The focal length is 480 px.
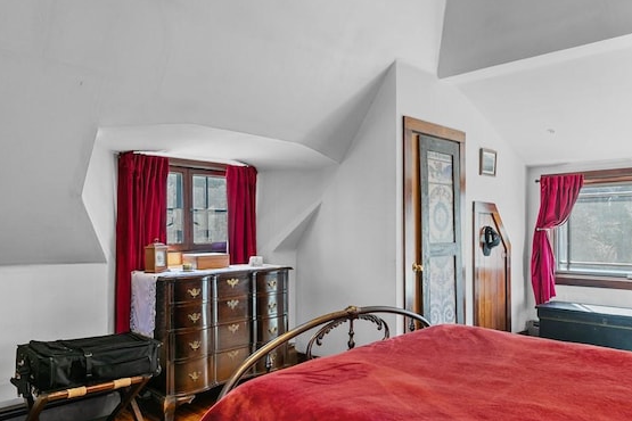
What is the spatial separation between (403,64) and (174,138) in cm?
180

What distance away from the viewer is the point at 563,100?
4.12 m

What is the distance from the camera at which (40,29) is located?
2.12 meters

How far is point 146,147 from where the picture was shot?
341 centimetres

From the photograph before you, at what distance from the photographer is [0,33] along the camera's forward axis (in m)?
2.05

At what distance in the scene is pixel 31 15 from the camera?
2.07 meters

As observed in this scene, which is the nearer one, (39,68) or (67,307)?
(39,68)

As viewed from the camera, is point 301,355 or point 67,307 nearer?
point 67,307

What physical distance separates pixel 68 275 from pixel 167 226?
877mm

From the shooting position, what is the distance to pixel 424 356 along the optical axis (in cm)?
195

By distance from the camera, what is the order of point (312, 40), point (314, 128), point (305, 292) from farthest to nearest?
point (305, 292) > point (314, 128) > point (312, 40)

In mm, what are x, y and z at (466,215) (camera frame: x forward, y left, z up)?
(4465, -1377, -48)

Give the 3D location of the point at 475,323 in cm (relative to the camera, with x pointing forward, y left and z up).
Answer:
(445, -146, -104)

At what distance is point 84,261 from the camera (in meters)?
3.26

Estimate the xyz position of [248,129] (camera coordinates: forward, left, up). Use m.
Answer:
(3.26, 0.45, 0.55)

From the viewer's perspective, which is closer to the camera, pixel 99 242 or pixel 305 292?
pixel 99 242

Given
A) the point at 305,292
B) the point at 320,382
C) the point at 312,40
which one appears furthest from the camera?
the point at 305,292

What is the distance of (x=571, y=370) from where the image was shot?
180 centimetres

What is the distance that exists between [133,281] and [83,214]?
688 mm

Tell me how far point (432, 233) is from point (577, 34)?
1.71 metres

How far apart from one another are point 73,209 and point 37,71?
953 millimetres

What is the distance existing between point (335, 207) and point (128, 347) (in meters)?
1.99

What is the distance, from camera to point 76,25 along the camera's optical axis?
2197 millimetres
